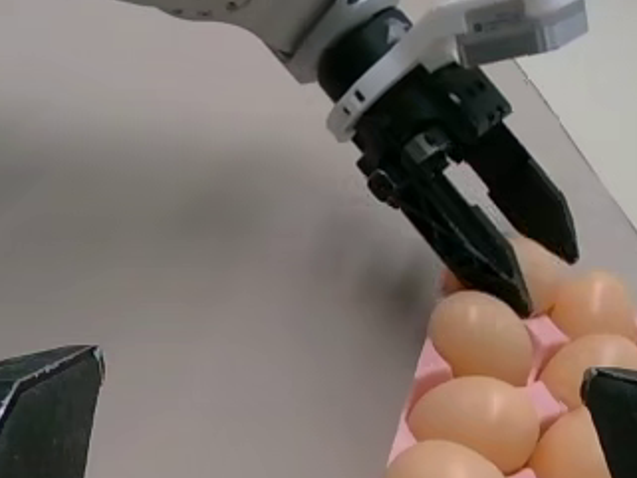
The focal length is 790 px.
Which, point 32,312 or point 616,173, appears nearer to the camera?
point 32,312

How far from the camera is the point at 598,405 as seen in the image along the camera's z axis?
0.101 meters

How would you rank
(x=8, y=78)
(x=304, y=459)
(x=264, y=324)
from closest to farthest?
(x=304, y=459) → (x=264, y=324) → (x=8, y=78)

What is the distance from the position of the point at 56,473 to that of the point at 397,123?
268 millimetres

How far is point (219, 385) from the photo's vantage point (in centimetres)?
30.3

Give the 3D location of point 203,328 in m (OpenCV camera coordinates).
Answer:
(-0.047, 0.037, 0.323)

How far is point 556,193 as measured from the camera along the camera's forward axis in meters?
0.361

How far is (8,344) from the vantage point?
29.0 cm

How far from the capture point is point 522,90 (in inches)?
23.02

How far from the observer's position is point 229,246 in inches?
14.44

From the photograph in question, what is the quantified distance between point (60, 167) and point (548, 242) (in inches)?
9.17

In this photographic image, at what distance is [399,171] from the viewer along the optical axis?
0.336m

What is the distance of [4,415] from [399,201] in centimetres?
28.2

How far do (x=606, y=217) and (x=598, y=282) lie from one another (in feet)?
0.462

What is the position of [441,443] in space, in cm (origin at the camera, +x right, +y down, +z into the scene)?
(4.0, 6.6, 24.8)

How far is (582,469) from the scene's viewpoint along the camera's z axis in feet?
0.862

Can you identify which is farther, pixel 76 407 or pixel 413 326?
pixel 413 326

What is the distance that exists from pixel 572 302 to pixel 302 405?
12.8 centimetres

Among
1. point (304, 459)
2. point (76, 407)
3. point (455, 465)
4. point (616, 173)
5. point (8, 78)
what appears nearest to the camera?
point (76, 407)

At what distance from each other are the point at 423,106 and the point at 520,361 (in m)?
0.111

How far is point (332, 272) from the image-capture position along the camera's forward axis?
373mm

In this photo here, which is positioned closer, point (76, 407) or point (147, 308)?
point (76, 407)

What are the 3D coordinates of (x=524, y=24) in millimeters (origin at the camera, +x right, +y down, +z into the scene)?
(79, -81, 312)
